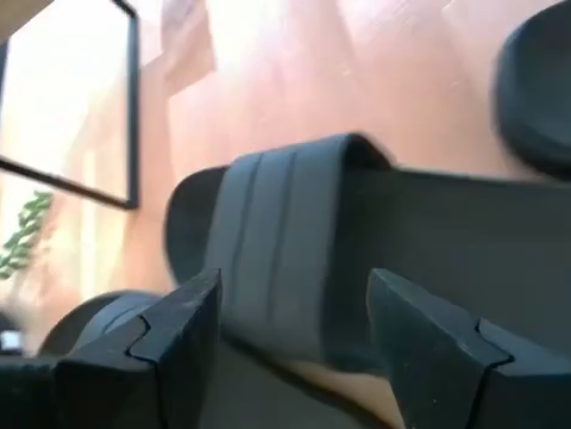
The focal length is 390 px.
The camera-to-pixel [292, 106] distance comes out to 23.0 cm.
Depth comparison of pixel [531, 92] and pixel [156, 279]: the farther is pixel [156, 279].
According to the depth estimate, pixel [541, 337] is 13.1 cm from the camera.
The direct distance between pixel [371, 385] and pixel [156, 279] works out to 14.4 cm.
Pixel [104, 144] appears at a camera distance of 31.0 cm.
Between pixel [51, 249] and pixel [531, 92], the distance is 33.4 cm.
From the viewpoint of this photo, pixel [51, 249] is 30.4 cm away.
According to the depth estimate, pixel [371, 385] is 16.2 cm from the camera.
